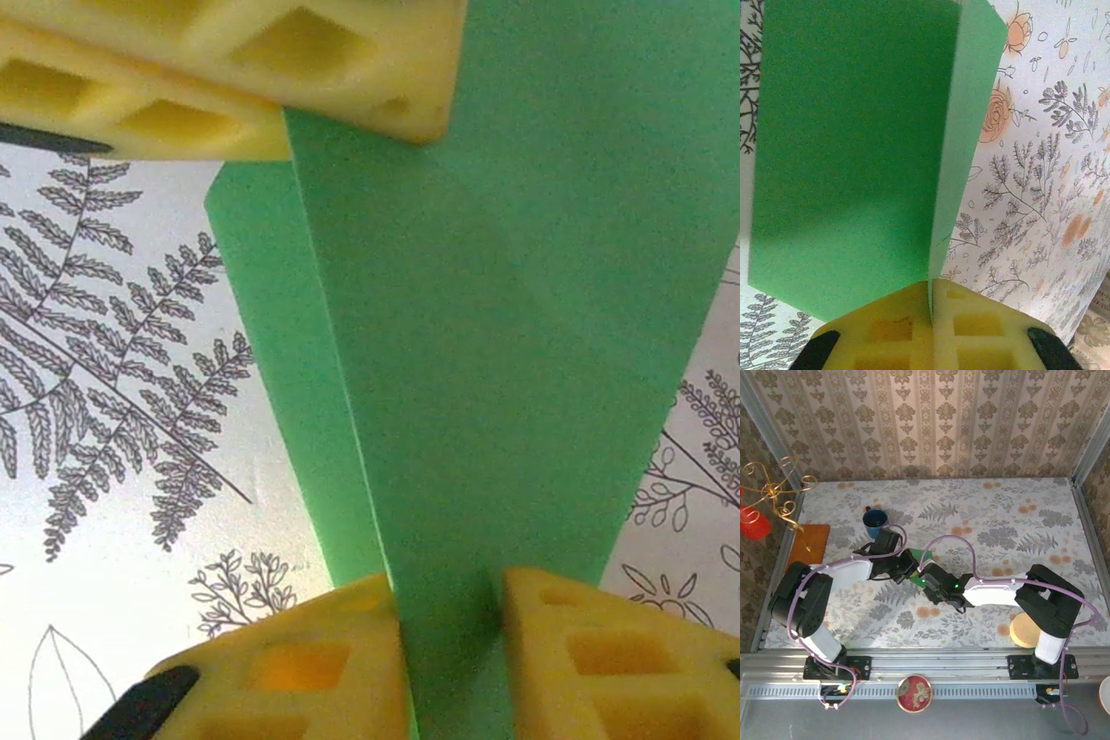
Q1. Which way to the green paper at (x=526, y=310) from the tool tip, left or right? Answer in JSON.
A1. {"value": "right"}

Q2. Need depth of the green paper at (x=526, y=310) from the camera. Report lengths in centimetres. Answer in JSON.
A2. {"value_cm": 9.7}

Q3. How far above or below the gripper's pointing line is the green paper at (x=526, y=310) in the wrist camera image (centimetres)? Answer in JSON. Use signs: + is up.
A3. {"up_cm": 3.9}

